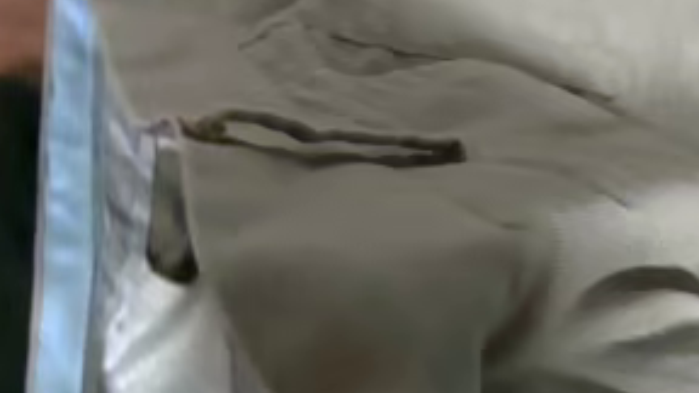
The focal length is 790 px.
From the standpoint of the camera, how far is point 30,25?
0.988 feet

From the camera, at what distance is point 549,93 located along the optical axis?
0.29 m

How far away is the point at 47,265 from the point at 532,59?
18.6 cm

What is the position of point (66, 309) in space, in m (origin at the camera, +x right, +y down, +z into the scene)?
(-0.085, 0.034, 0.241)

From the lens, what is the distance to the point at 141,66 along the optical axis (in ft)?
0.92

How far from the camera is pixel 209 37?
0.29 meters

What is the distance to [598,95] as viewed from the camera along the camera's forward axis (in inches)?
11.80

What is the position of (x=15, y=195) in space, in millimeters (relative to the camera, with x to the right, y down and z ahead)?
(-105, 0, 256)

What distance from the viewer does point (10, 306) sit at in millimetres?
245

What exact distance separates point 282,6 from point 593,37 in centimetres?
12.1

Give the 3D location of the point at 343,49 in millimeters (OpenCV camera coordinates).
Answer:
(-2, -53, 290)

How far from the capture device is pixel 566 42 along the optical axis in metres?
0.30

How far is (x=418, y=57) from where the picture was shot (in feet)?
0.97

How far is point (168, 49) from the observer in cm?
28.6
